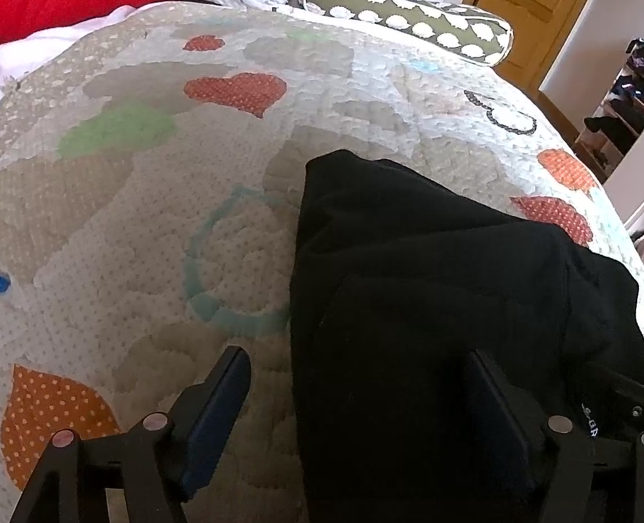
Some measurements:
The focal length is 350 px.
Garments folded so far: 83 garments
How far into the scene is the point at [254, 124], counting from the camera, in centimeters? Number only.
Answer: 24
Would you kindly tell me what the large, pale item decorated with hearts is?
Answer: It is a quilted bed cover.
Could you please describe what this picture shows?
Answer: A folded black cloth item lies on a bed with a heart-patterned quilt, with dark gripper fingers in the foreground and a green patterned cushion at the far end.
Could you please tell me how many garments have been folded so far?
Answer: So far, 83 garments have been folded.
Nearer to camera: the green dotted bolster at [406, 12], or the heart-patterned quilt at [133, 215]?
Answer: heart-patterned quilt
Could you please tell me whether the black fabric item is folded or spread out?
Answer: The black fabric item is folded.
